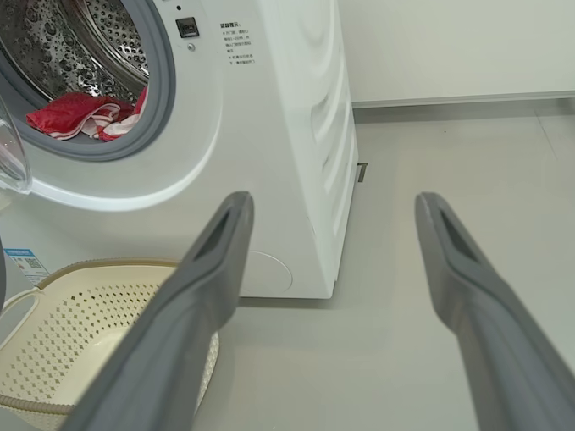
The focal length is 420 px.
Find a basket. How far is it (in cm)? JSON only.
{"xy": [30, 375], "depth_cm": 55.9}
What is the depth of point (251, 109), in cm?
45.8
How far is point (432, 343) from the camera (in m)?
0.578
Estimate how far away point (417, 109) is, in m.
1.171
